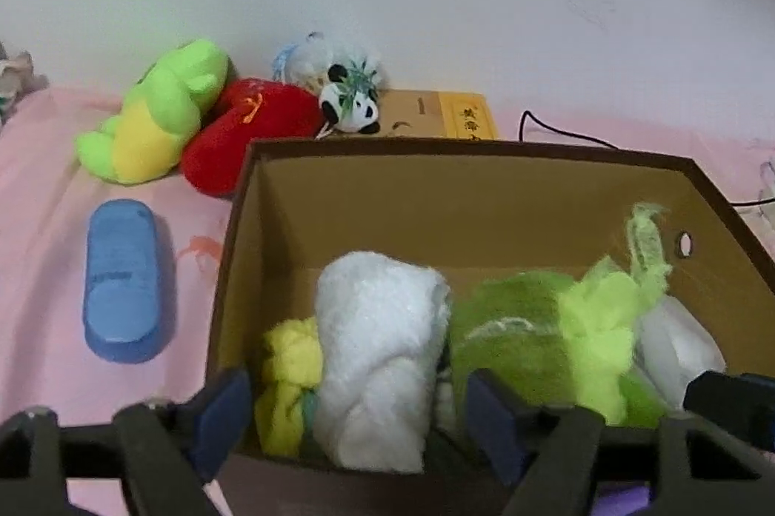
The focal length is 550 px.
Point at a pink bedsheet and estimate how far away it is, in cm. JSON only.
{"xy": [37, 315], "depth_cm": 35.9}
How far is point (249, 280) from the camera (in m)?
0.315
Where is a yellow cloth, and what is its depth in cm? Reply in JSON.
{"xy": [290, 374], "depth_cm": 30.0}
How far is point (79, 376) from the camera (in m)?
0.336
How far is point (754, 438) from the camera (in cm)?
11.8
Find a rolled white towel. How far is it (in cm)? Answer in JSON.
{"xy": [378, 344], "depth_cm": 23.6}
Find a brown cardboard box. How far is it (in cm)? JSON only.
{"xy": [741, 240], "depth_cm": 30.9}
